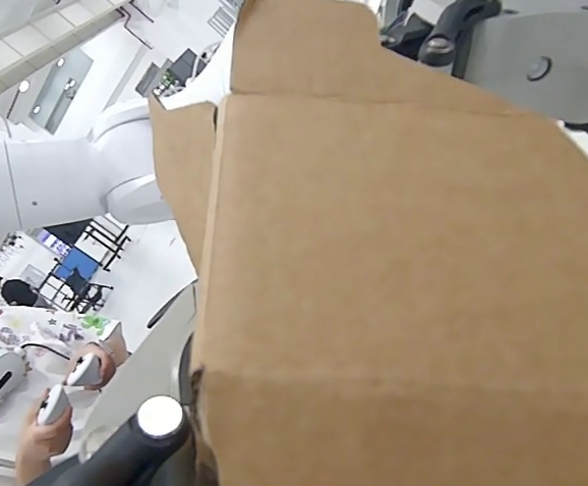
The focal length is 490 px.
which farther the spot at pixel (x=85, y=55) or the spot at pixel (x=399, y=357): The spot at pixel (x=85, y=55).
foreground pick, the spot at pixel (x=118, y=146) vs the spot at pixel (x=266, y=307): The spot at pixel (x=266, y=307).
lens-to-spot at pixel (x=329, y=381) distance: 6.1 cm.
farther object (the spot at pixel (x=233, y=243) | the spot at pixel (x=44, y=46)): The spot at pixel (x=44, y=46).
